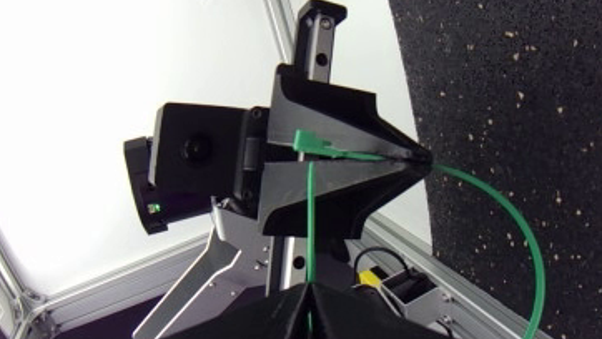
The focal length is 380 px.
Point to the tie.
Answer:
[310,220]

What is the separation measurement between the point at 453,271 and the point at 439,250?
3.5 centimetres

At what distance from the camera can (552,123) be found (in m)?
0.242

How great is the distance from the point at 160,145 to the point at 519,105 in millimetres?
267

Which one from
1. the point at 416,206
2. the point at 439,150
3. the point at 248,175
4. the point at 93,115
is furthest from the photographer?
the point at 93,115

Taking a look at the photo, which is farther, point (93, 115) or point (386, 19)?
point (93, 115)

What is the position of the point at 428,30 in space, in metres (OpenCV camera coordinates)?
(0.125, -0.140, 0.344)

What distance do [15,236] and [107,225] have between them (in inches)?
8.94

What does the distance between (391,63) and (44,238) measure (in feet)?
2.450

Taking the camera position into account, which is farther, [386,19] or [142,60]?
[142,60]

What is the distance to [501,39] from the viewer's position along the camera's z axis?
26.1cm

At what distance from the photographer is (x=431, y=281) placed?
0.466 meters

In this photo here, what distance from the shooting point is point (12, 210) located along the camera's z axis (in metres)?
0.626

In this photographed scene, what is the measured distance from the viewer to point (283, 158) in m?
0.180

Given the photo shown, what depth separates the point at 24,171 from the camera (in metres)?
0.623

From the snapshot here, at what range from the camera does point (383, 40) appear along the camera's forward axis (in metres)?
0.452

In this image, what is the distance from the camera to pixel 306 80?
0.164 m

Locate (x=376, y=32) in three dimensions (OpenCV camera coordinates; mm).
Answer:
(96, -177, 458)
